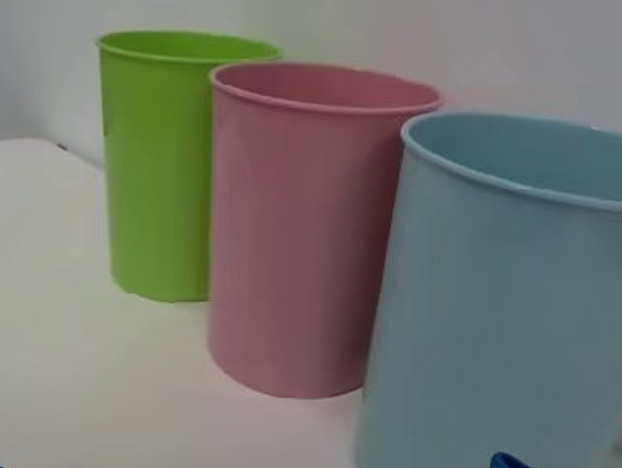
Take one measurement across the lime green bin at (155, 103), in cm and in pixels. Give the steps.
Real size ≈ 26.8 cm
Opposite edges: (188, 31), (188, 300)
Size in the image = 300 − 31 = 269 px
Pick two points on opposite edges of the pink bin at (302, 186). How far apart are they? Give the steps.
Real size ≈ 26.6 cm
Opposite edges: (323, 395), (325, 66)
Size in the image = √((325 − 323)² + (395 − 66)²) = 329 px
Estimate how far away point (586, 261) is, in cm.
27.7
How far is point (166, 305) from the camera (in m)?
0.600
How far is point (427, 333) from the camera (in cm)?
33.7
